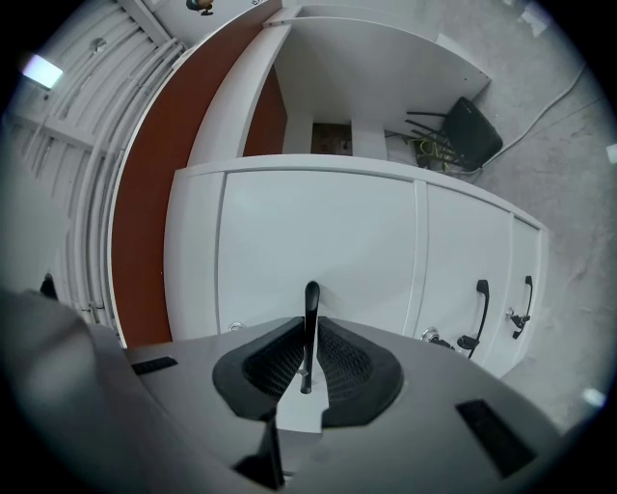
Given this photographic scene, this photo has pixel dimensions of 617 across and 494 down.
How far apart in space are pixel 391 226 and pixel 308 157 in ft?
0.292

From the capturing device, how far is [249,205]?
0.121m

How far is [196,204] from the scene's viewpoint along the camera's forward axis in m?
0.122

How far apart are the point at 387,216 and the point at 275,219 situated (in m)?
0.094

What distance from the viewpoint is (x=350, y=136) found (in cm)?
60.6

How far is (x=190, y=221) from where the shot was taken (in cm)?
12.6

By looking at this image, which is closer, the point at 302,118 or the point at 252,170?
the point at 252,170

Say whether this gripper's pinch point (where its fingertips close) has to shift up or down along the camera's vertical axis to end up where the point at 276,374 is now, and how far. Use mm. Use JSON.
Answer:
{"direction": "down", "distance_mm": 25}

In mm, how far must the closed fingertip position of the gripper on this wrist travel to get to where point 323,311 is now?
22

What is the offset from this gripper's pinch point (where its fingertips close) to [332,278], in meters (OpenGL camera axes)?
(0.025, 0.026, -0.009)

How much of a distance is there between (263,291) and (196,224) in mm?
100

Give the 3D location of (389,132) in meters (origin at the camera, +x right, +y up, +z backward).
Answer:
(0.377, 0.531, -0.530)

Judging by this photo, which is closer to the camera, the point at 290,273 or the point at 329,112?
the point at 290,273

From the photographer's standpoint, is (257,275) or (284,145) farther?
(284,145)

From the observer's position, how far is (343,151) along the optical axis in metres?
0.626

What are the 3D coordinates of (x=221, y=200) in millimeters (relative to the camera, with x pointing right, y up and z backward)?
(-82, 42, -119)

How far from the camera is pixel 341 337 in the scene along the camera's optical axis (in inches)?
2.72

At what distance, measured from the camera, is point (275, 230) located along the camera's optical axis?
118 mm

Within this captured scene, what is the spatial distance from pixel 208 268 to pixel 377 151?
67.4 centimetres

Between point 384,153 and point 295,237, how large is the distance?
2.040ft

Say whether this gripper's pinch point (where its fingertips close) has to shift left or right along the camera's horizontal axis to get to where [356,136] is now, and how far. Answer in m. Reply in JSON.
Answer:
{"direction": "right", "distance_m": 0.201}

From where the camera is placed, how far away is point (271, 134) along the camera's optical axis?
39.3 cm

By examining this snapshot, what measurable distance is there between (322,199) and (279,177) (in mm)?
42

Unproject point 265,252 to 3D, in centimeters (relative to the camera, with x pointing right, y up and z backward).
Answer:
(-3.8, -0.6, -12.2)

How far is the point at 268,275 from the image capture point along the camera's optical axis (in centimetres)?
11.9
